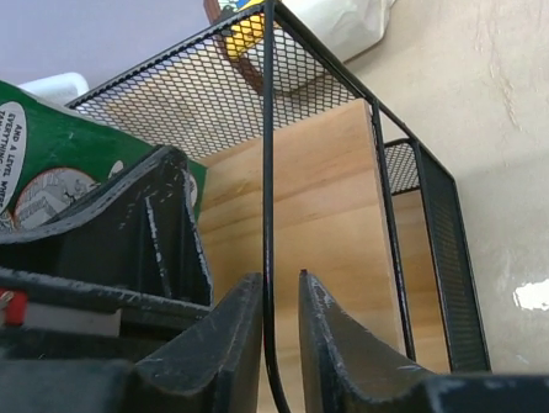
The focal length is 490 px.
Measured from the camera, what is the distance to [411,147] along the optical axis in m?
0.294

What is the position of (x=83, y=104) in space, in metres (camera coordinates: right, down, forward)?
(-0.088, -0.047, 0.225)

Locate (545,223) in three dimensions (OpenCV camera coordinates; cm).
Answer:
(18.6, 1.2, 32.6)

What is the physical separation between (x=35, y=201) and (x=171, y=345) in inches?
5.43

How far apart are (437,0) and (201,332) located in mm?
400

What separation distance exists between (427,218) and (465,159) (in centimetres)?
11.2

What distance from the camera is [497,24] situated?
0.375 metres

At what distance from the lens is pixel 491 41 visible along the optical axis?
374mm

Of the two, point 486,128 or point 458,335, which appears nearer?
point 458,335

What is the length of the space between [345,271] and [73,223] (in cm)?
11.8

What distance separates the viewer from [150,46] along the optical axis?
574 millimetres

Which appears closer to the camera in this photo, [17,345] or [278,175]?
[17,345]

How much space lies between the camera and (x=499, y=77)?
365mm

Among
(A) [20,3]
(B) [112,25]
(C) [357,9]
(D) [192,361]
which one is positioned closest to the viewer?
(D) [192,361]

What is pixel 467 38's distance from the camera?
0.386 m

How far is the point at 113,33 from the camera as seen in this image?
0.551 metres

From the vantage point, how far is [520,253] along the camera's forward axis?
0.331 metres

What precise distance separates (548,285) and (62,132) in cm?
30.6

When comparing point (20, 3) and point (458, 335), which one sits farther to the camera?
point (20, 3)

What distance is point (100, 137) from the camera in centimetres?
22.0

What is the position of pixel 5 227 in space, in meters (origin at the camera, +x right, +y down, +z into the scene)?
(-0.105, 0.008, 0.189)

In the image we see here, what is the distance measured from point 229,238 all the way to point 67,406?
0.230 m

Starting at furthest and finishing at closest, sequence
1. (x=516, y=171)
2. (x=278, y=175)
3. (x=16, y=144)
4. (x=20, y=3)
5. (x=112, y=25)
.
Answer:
(x=112, y=25) → (x=20, y=3) → (x=516, y=171) → (x=278, y=175) → (x=16, y=144)
